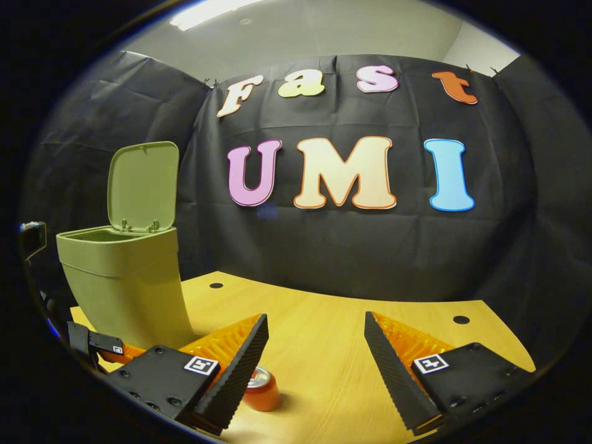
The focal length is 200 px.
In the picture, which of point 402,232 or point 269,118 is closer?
point 402,232

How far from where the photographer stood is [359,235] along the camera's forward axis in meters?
0.601

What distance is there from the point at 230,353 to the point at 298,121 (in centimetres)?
84.4

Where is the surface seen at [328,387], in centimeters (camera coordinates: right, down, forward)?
(4.6, 30.4, 22.2)

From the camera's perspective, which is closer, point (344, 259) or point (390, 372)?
point (390, 372)

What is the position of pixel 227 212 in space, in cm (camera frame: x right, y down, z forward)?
(-29.2, -5.2, 84.1)

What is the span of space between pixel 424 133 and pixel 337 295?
713mm

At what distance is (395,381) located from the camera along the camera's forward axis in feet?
0.190

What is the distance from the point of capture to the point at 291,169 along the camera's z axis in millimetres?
710

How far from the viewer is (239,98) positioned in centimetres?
90.9

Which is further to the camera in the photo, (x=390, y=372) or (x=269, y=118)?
(x=269, y=118)

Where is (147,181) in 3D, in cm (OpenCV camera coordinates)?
(-28.3, -9.6, 30.3)

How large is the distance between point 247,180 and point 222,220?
22.5 centimetres

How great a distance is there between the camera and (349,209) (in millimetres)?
615

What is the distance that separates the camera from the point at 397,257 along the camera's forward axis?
55.2 centimetres

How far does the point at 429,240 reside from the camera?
0.509 m

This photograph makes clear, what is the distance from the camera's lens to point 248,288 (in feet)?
2.302

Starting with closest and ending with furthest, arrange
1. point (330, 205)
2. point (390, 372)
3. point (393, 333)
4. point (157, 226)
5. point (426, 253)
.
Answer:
point (390, 372), point (393, 333), point (157, 226), point (426, 253), point (330, 205)

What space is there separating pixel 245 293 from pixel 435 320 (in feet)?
2.010

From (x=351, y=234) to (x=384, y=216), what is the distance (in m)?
0.122

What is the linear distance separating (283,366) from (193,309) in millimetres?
366

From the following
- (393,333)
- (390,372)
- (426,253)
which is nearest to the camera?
(390,372)

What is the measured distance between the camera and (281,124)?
2.491 ft
